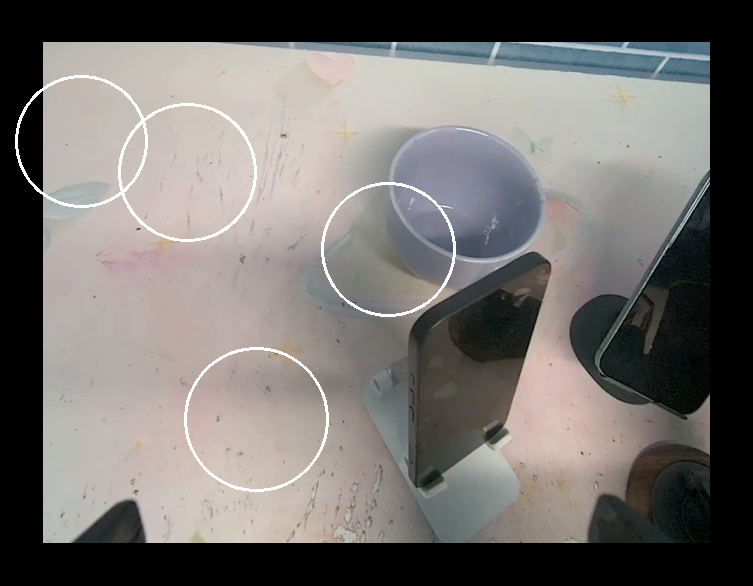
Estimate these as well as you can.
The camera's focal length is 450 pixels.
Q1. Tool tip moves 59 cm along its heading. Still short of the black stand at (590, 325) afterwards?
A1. No.

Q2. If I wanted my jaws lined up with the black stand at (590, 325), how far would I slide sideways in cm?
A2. Right by 19.3 cm.

